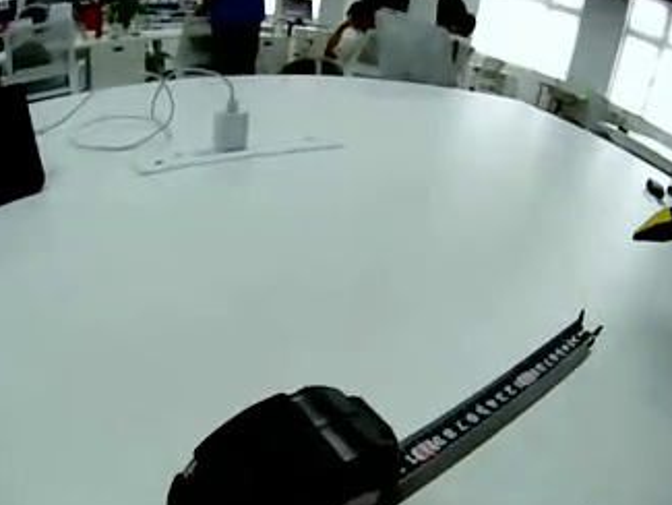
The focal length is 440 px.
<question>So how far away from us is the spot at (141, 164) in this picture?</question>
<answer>50.0 centimetres</answer>
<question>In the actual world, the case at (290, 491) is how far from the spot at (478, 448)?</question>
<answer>15.2 centimetres</answer>
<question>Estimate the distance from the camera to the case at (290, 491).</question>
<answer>11.1 centimetres</answer>
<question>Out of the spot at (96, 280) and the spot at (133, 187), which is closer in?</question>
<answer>the spot at (96, 280)</answer>
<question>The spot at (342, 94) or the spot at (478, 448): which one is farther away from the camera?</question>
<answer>the spot at (342, 94)</answer>
